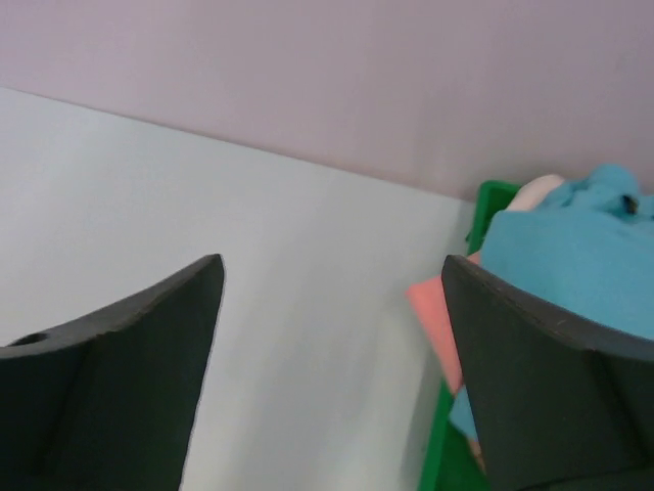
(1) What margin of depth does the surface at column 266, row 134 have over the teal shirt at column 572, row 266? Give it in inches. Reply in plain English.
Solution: About 6.5 inches further away.
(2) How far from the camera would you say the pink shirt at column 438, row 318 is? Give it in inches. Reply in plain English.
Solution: Maybe 14.8 inches.
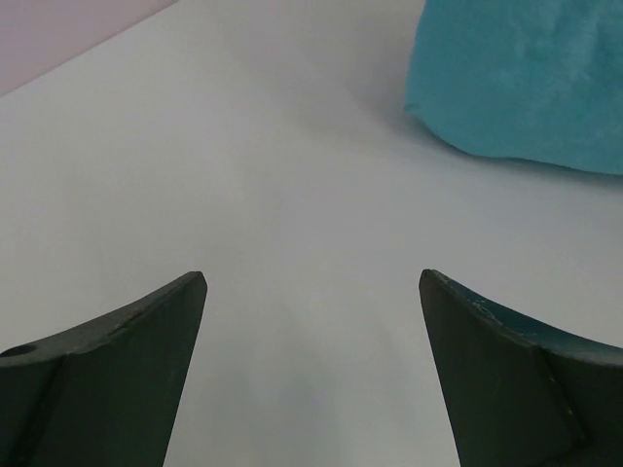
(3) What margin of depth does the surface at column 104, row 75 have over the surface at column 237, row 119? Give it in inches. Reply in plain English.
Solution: About 2.4 inches further away.
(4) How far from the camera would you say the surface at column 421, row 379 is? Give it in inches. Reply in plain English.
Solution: Maybe 9.9 inches.
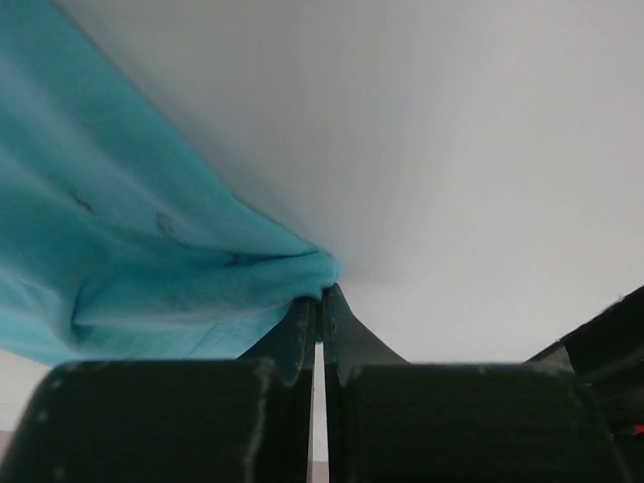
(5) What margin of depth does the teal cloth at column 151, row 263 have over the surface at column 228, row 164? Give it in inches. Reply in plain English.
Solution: About 0.9 inches further away.
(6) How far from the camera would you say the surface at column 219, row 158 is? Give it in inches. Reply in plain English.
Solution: Maybe 3.9 inches.
